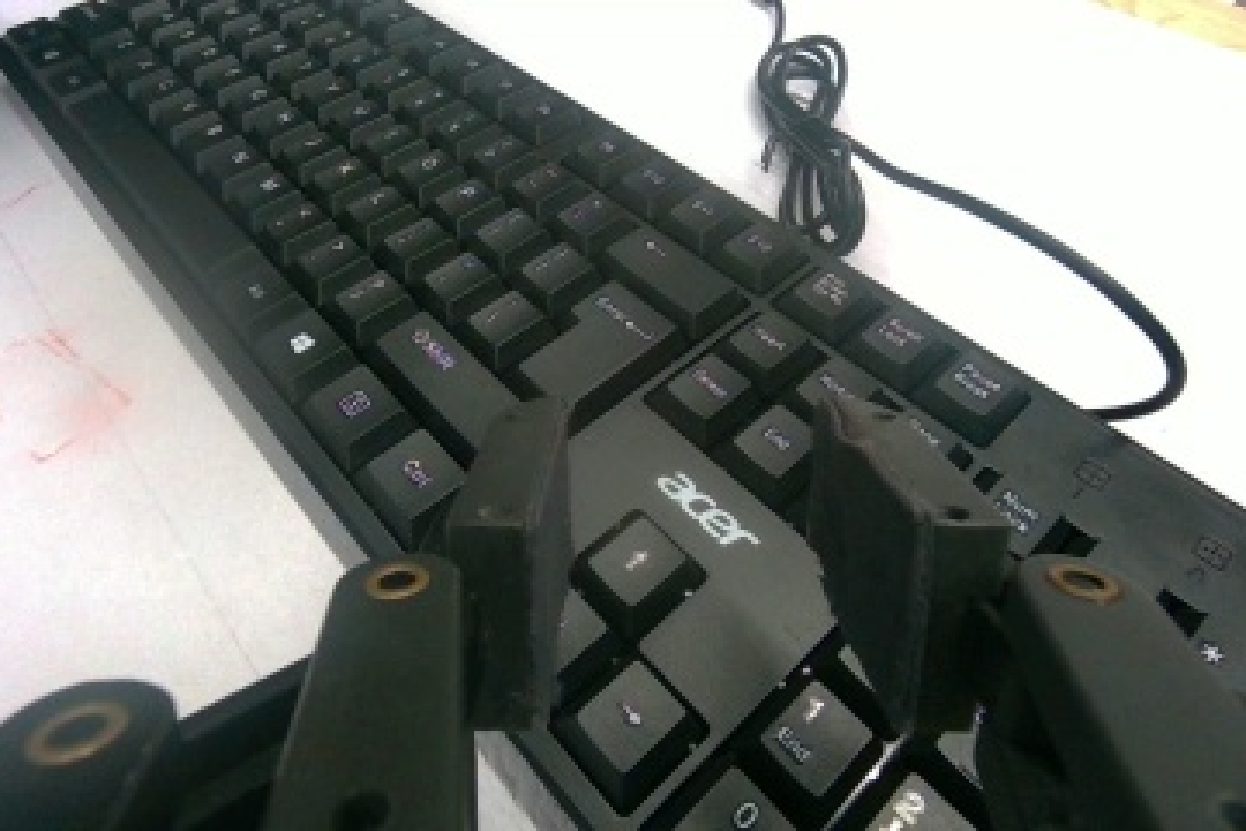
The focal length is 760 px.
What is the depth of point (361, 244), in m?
0.20
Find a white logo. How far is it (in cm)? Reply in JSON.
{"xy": [673, 486], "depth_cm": 14.8}
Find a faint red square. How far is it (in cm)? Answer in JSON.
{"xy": [32, 389], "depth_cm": 18.8}
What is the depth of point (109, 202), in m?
0.21
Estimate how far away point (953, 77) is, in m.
0.28
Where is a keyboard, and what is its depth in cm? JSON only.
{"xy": [434, 254], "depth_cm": 18.6}
